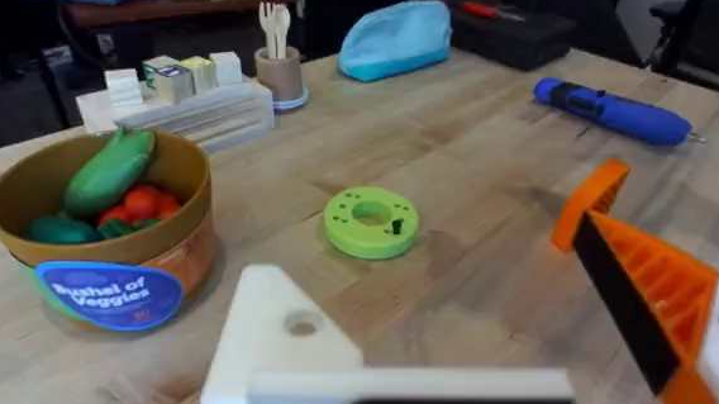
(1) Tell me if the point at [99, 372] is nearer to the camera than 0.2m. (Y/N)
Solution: N
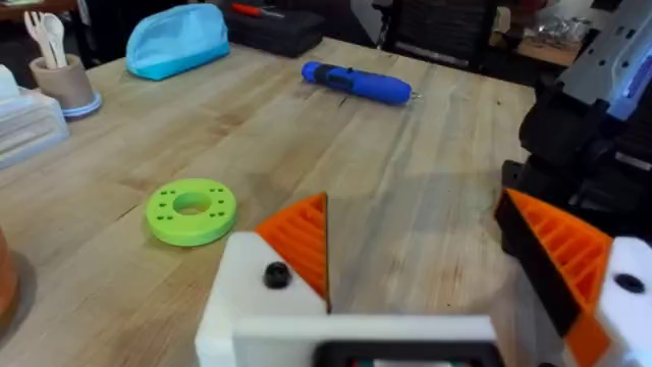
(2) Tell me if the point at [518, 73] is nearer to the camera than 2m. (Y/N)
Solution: Y
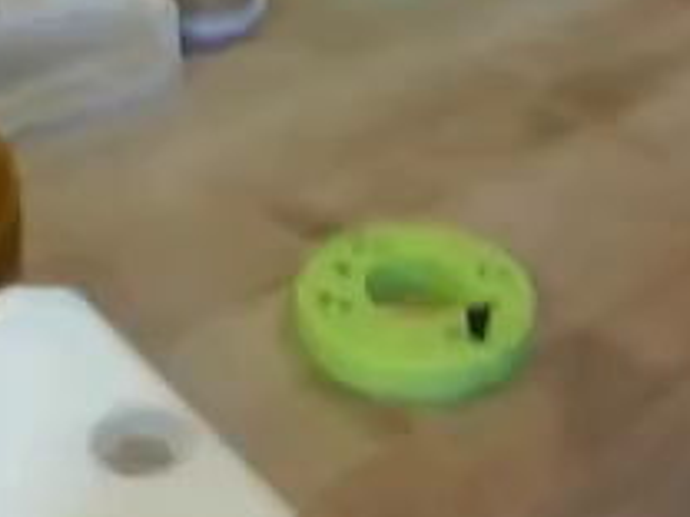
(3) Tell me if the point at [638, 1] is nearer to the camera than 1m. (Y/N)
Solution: Y
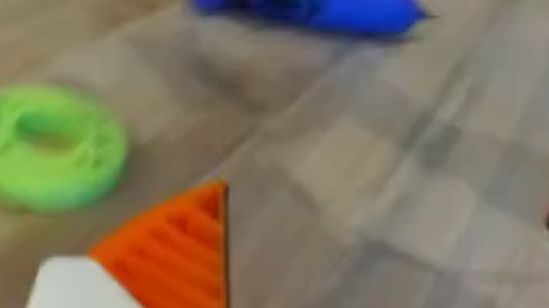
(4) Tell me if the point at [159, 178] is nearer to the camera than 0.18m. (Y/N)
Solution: N
